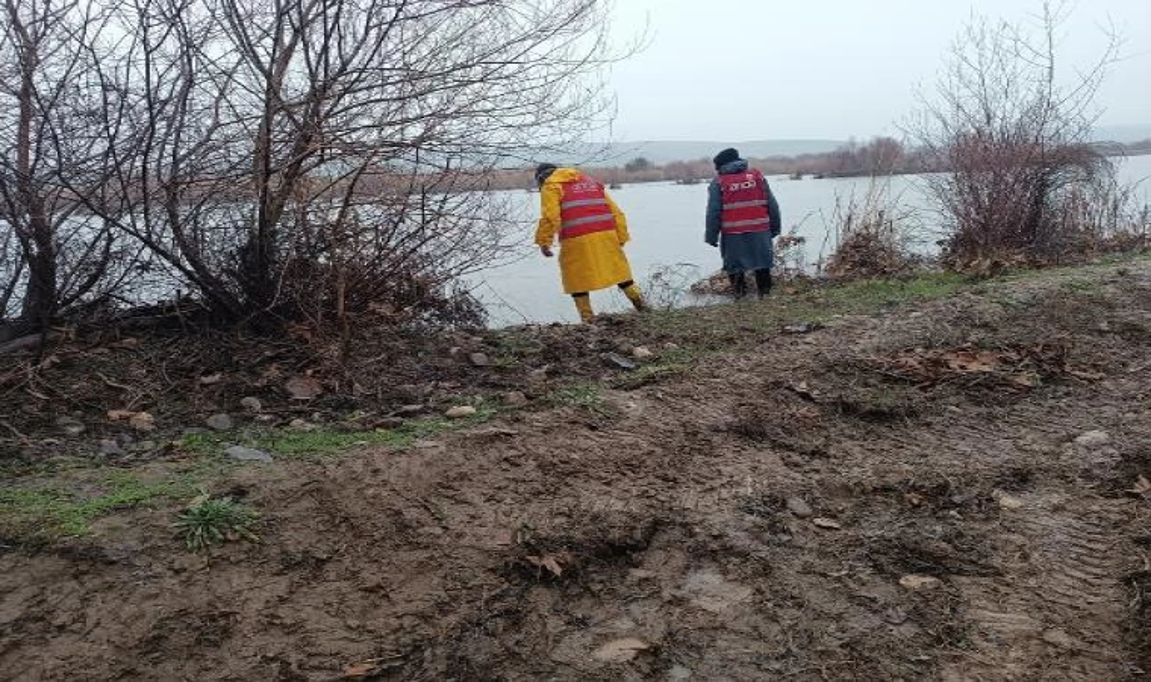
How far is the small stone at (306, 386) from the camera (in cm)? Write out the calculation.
Edge pixels: (284, 387), (323, 387)
Actual size ≈ 17.6 cm
Size in pixels = 323 − 284 = 39 px
Focal length ≈ 860 px
Distance from the camera = focal length × actual size / size in pixels = 860 × 17.6 / 39 = 388.1 cm
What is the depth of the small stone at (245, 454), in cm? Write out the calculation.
Edge pixels: (224, 451), (272, 458)
Actual size ≈ 18.0 cm
Size in pixels = √((272 − 224)² + (458 − 451)²) = 49 px
Distance from the camera = focal length × actual size / size in pixels = 860 × 18.0 / 49 = 315.9 cm
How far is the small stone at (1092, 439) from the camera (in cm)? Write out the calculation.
Edge pixels: (1074, 441), (1109, 436)
Actual size ≈ 14.6 cm
Size in pixels = √((1109 − 1074)² + (441 − 436)²) = 35 px
Distance from the camera = focal length × actual size / size in pixels = 860 × 14.6 / 35 = 358.7 cm
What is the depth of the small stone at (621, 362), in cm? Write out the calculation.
Edge pixels: (600, 354), (635, 369)
Actual size ≈ 20.1 cm
Size in pixels = √((635 − 600)² + (369 − 354)²) = 38 px
Distance from the camera = focal length × actual size / size in pixels = 860 × 20.1 / 38 = 454.9 cm
